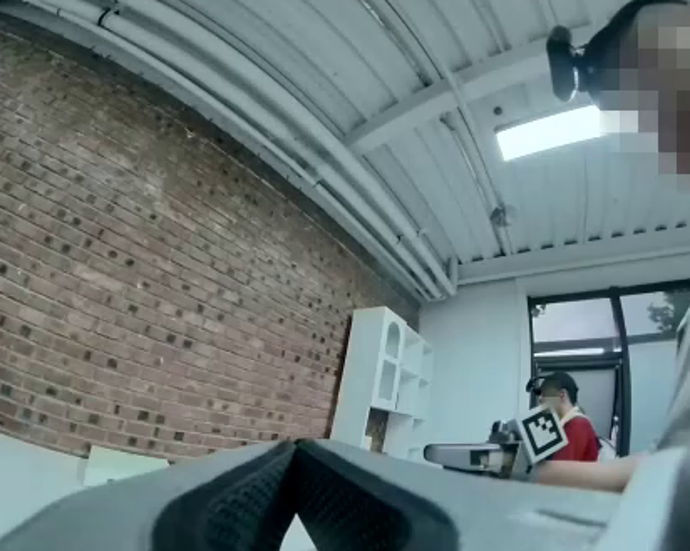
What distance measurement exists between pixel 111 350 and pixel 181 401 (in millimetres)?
372

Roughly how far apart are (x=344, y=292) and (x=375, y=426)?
110.4cm

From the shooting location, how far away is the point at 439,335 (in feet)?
8.529

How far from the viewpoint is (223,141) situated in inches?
51.93

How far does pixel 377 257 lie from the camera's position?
238.9cm

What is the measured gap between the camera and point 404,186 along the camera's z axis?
208.1 cm

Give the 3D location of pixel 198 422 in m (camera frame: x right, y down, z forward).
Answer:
(-0.646, 0.651, 0.881)

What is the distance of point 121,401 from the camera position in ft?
2.176

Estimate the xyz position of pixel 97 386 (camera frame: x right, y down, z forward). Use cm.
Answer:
(-91.7, 38.3, 61.0)

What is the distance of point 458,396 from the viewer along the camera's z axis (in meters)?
2.168

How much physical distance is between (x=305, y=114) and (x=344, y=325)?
1351 mm

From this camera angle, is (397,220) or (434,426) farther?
(434,426)

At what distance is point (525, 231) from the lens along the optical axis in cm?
224.6

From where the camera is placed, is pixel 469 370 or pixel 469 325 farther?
pixel 469 325

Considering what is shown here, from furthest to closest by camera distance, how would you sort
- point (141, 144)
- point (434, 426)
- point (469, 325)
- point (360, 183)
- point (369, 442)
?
1. point (469, 325)
2. point (434, 426)
3. point (360, 183)
4. point (369, 442)
5. point (141, 144)

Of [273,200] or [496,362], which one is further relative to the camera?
[496,362]

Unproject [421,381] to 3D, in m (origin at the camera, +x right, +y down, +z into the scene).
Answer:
(0.687, 0.892, 2.074)

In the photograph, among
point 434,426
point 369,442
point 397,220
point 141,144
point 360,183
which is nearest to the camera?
point 141,144

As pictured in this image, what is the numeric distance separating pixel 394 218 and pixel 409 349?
101.2 centimetres

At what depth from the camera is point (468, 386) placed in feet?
7.150

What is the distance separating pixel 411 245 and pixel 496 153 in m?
0.964

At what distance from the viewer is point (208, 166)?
121.4 cm

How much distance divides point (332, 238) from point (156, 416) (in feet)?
5.185
